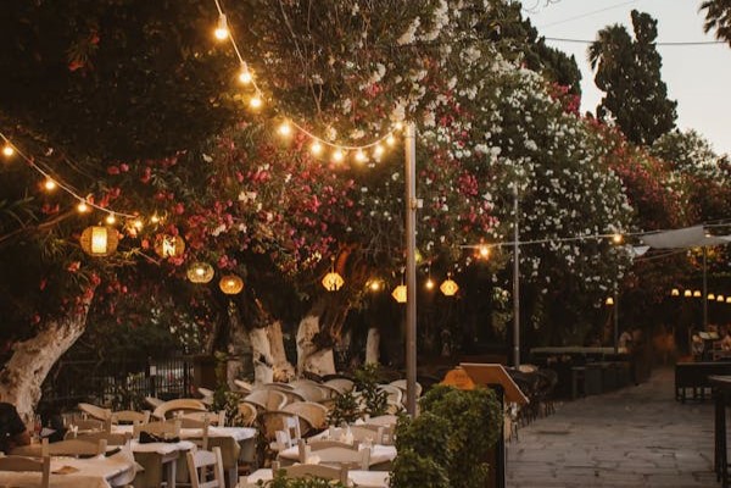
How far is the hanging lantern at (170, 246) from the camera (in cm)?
1353.9
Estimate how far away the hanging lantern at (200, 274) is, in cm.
1482.0
